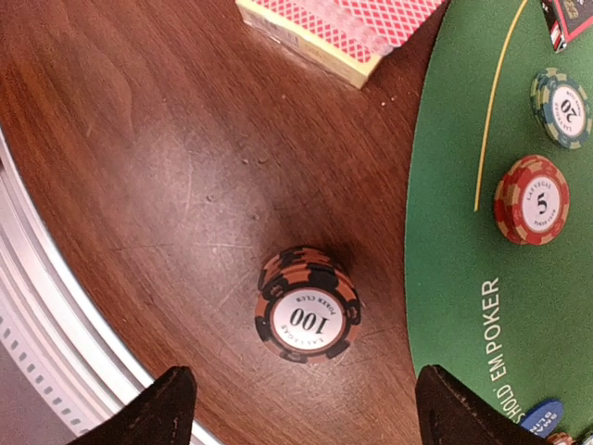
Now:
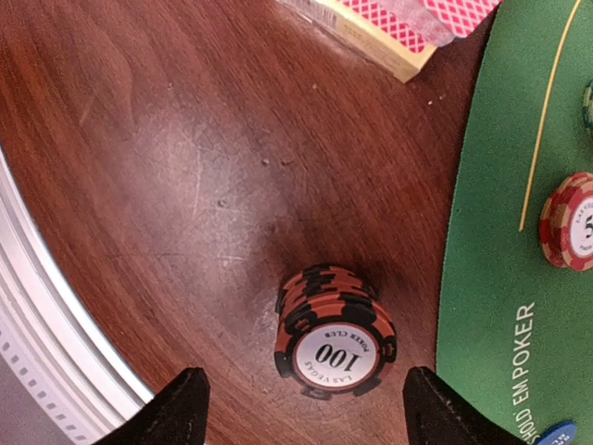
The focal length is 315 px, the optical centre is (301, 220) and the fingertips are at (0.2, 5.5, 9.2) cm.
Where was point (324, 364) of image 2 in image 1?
[297, 327]
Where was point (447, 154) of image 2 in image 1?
[401, 146]
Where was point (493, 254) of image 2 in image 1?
[451, 233]
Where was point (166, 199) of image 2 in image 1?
[163, 197]
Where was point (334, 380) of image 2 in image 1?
[308, 343]
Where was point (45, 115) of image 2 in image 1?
[54, 128]
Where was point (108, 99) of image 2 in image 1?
[111, 114]
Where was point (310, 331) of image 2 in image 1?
[284, 296]
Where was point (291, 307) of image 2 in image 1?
[268, 278]
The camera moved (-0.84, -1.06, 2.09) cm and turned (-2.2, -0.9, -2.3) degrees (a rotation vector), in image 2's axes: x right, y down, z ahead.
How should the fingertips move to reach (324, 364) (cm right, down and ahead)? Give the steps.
Same point in image 1: (297, 327)
Lens distortion: too large to triangulate
Estimated depth ≈ 9.1 cm
Right of the camera ≈ 0.7 cm
Down from the camera ≈ 4.5 cm
From the fingertips = (right, down, depth) - fingertips = (0.7, 4.5, 9.1) - (0.2, 5.5, 9.2) = (0.5, -1.0, -0.1) cm
Would closing now pinch that exact spot? yes
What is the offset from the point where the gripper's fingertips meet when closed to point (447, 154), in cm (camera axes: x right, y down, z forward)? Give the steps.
Same point in image 1: (401, 146)
Lens distortion: too large to triangulate
Estimated depth ≈ 11.1 cm
Right of the camera ≈ 5.7 cm
Down from the camera ≈ -2.6 cm
From the fingertips = (right, down, depth) - fingertips = (5.7, -2.6, 11.1) - (0.2, 5.5, 9.2) = (5.5, -8.1, 1.9) cm
Would closing now pinch that exact spot? no
